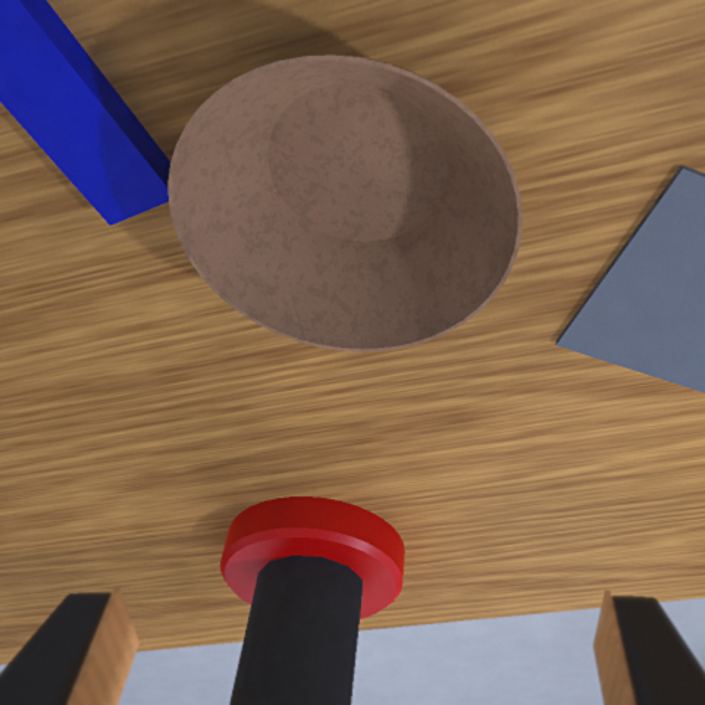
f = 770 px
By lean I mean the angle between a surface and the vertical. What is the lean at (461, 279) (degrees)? 32
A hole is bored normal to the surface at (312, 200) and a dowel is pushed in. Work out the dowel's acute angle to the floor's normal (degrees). 0
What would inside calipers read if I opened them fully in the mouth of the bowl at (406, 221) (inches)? 3.7
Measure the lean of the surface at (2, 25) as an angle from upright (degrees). 90
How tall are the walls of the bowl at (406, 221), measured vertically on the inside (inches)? 1.2
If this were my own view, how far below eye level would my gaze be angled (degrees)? 45
